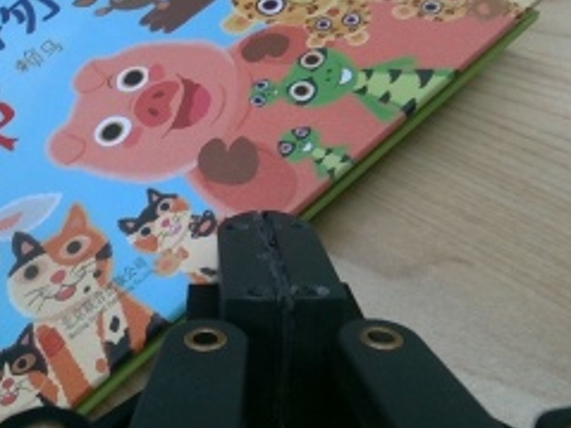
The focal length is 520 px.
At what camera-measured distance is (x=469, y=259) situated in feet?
0.418

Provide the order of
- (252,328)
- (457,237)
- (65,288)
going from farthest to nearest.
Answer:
1. (457,237)
2. (65,288)
3. (252,328)

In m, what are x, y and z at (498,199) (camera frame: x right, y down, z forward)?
(0.052, -0.003, 0.135)

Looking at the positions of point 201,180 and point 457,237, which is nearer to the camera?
point 201,180

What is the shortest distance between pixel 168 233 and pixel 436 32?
85 mm

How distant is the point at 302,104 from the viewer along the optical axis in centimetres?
12.2

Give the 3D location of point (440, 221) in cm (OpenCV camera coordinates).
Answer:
(3.8, 0.2, 13.3)

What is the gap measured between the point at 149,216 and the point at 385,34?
7.7 cm

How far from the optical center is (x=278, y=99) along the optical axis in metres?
0.122

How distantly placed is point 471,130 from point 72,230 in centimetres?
10.6

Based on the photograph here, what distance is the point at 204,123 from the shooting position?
0.391 ft

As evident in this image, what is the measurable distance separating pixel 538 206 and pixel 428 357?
3.20 inches

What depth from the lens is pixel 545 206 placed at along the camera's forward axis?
13.3 cm

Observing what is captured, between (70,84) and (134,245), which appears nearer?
(134,245)

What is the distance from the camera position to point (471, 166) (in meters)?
0.141

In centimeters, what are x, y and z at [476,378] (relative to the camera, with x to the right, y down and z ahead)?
(3.9, 3.5, 11.3)

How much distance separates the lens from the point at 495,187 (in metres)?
0.137

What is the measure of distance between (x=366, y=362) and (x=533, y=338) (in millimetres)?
68

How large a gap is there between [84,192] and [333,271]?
6.1 cm

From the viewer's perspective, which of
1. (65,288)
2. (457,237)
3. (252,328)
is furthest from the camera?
(457,237)

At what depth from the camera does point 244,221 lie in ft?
0.296

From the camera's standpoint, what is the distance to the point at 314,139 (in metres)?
0.114

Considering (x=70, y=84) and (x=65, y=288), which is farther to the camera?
(x=70, y=84)
